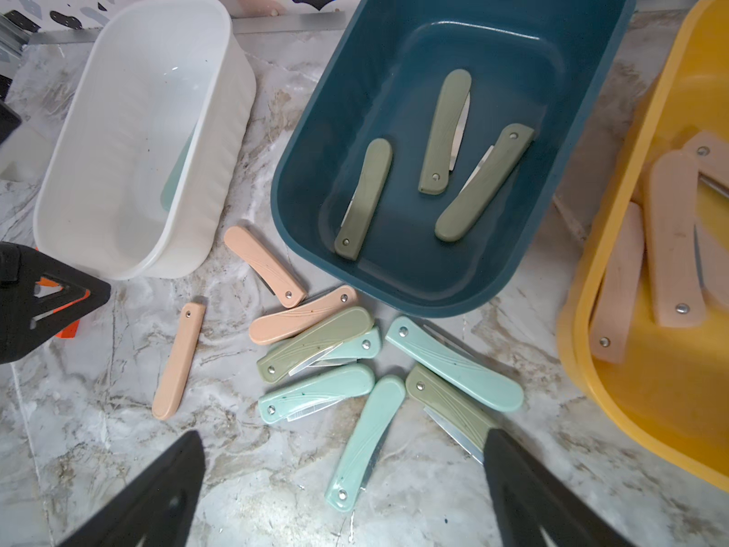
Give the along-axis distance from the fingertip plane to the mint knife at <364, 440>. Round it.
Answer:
About 9 centimetres, forward only.
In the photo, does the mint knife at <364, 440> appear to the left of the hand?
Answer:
No
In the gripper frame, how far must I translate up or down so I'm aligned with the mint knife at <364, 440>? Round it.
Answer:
You'd move 11 centimetres down.
